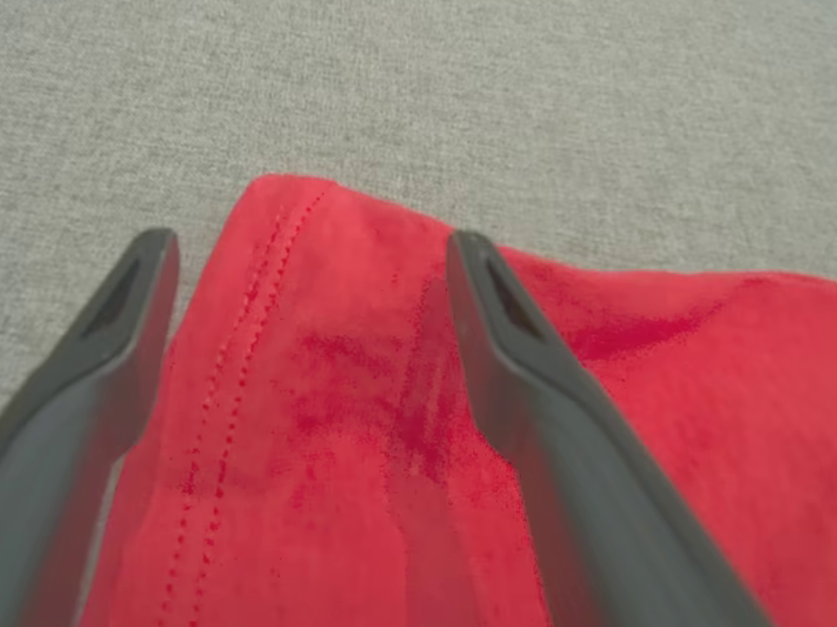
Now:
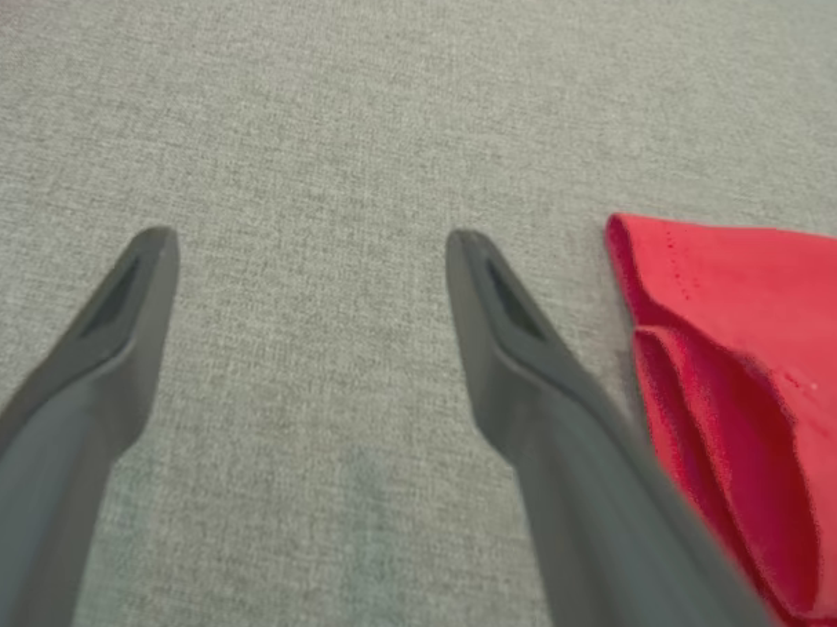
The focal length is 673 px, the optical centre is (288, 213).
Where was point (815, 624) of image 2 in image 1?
out of view
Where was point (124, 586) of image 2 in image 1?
out of view
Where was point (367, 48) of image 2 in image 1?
[318, 164]
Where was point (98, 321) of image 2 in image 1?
on the gripper
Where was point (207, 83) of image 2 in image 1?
[72, 259]
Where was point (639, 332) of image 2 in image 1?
out of view
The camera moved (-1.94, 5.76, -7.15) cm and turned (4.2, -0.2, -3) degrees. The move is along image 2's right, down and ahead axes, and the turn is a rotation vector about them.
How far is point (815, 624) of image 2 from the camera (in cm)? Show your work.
Same point in image 1: out of view, so can't triangulate
Depth ≈ 12.1 cm
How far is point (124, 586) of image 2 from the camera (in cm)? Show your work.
Same point in image 1: out of view, so can't triangulate
Depth ≈ 12.3 cm
